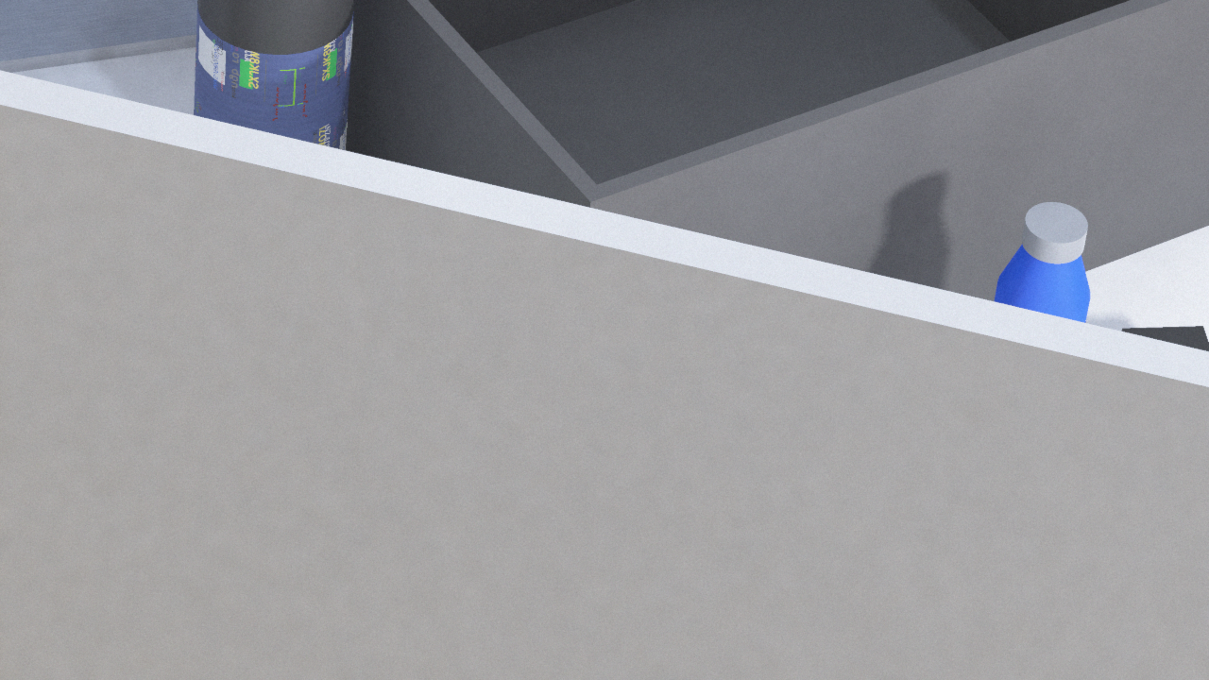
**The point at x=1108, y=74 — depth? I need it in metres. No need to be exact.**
Approximately 2.4 metres.

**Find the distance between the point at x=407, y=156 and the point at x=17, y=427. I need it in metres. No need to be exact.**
Approximately 0.4 metres.

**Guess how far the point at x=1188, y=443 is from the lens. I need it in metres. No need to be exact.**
Approximately 1.9 metres.

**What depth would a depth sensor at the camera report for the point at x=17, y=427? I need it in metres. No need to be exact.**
Approximately 2.1 metres.

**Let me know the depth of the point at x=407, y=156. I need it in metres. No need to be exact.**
Approximately 2.4 metres.

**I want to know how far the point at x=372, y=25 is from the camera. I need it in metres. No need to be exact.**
Approximately 2.4 metres.

